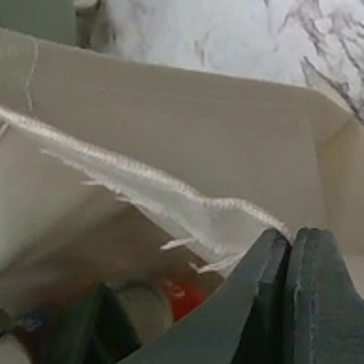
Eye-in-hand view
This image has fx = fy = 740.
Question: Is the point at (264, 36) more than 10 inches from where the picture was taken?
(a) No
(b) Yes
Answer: b

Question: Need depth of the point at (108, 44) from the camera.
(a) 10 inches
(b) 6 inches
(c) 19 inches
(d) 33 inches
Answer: c

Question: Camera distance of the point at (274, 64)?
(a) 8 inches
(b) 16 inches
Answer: b

